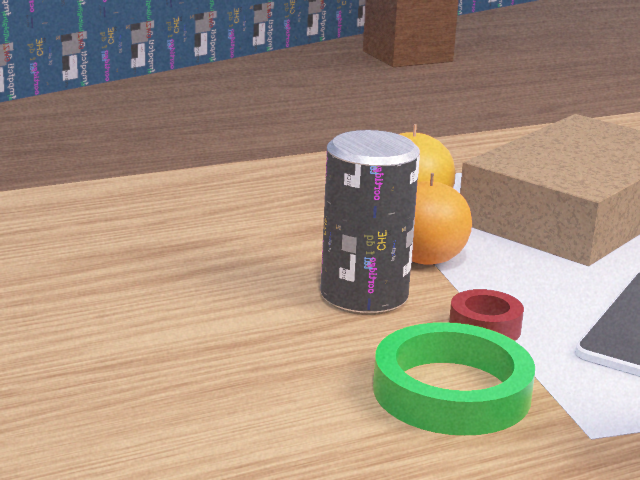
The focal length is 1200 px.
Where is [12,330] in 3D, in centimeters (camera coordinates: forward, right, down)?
(82.9, -21.3, 6.3)

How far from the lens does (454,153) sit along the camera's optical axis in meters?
1.204

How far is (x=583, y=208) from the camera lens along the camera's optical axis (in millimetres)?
950

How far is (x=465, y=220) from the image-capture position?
0.930m

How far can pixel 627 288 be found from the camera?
0.910m

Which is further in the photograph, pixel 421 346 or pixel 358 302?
pixel 358 302

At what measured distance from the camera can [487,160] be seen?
1019 mm

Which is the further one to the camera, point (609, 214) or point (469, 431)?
point (609, 214)

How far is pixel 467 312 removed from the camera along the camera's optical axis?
0.838m

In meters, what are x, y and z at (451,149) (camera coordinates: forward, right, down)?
(1.215, 0.133, -0.092)

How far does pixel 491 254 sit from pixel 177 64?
9.558 feet

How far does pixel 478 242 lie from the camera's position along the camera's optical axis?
39.34 inches

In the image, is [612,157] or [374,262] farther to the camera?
[612,157]

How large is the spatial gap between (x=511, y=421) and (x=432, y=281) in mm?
207

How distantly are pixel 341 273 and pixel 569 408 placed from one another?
0.632 ft

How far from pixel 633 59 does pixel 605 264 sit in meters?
3.320

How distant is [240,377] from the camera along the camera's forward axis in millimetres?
783
